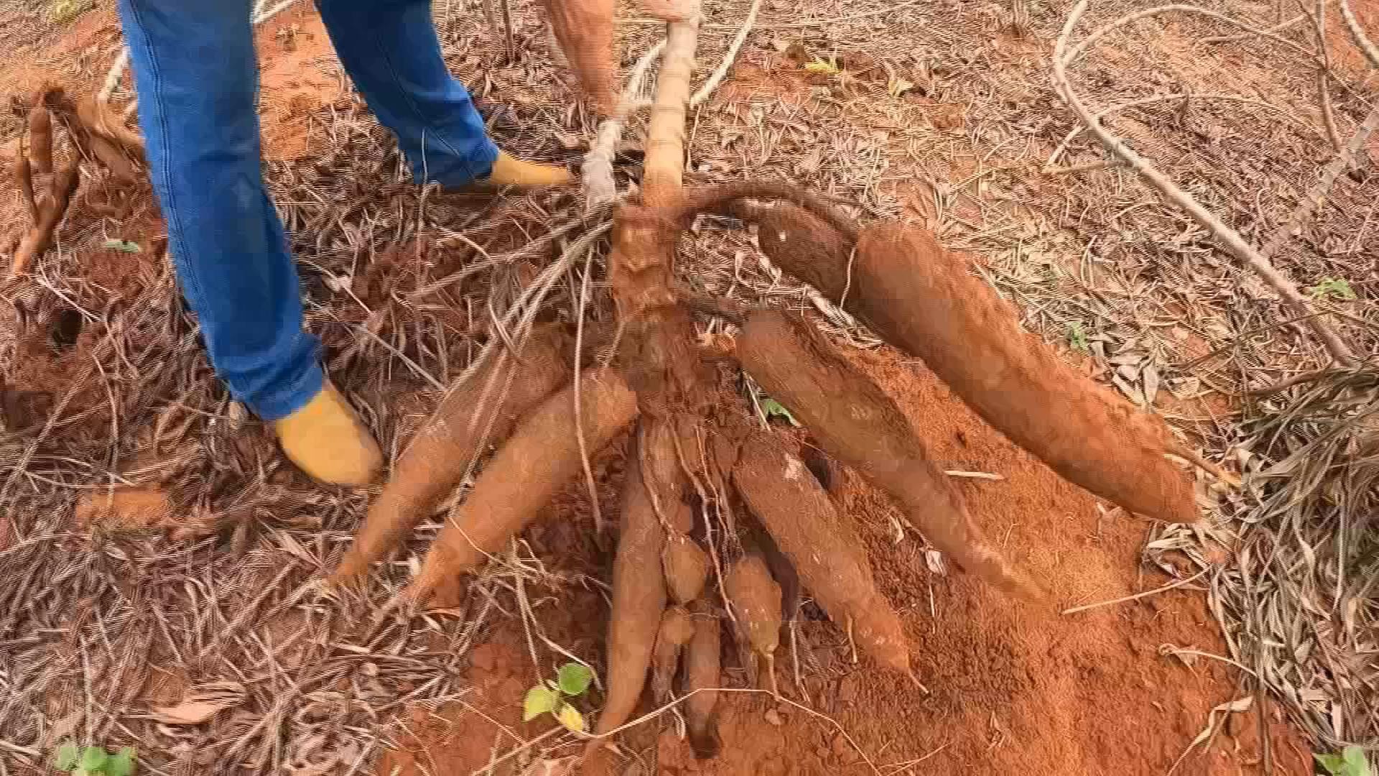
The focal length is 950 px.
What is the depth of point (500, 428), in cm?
93.9
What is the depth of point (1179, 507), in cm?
84.2
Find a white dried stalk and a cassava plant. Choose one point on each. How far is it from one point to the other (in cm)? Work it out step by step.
White dried stalk: at (613, 136), depth ≈ 102.7 cm
Cassava plant: at (741, 463), depth ≈ 94.9 cm
Gap across the image ≈ 37.1 cm
Depth gap = 102.7 - 94.9 = 7.8 cm
Straight-line distance = √(gap across the image² + depth gap²) = √(37.1² + 7.8²) = 37.9 cm
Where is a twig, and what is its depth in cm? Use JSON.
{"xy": [578, 392], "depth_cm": 87.1}
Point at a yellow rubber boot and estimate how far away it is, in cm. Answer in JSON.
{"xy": [330, 440], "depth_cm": 106.0}
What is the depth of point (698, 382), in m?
0.93
